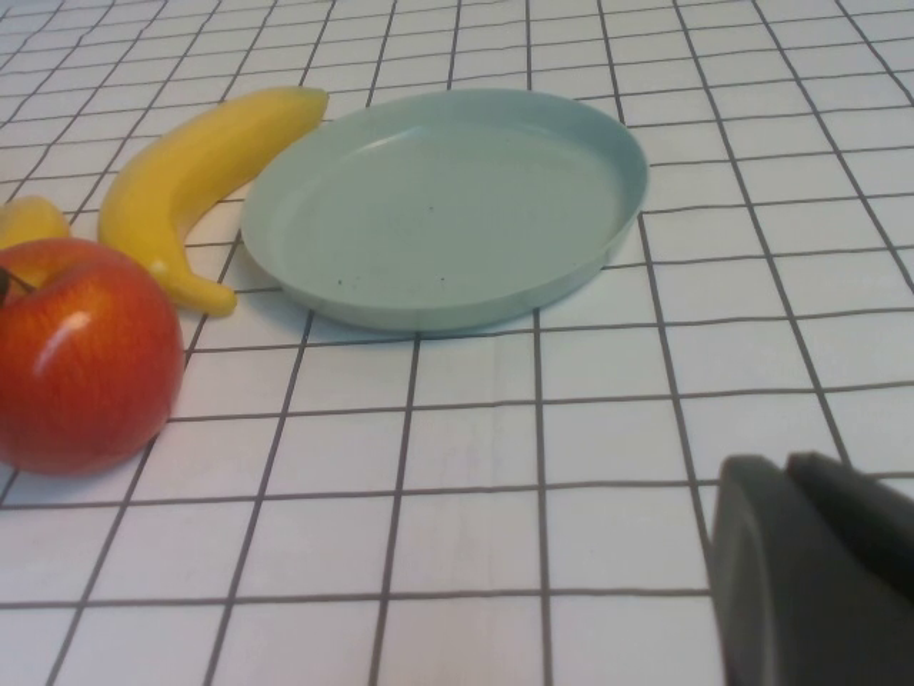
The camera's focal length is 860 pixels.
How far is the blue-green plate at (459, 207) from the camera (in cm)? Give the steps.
True span ~ 18.1 cm
Opposite edges: (242, 236), (646, 186)
Apparent span = sqrt((646 - 242)**2 + (236 - 186)**2) = 407 px
Distance = focal length * true span / apparent span = 860 * 18.1 / 407 = 38.2 cm
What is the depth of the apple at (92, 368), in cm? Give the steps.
True span ~ 8.0 cm
Opposite edges: (92, 243), (92, 470)
Apparent span = 470 - 243 = 227 px
Distance = focal length * true span / apparent span = 860 * 8.0 / 227 = 30.3 cm
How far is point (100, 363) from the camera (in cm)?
28.5
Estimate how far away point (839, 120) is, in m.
0.43
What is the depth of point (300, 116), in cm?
46.3
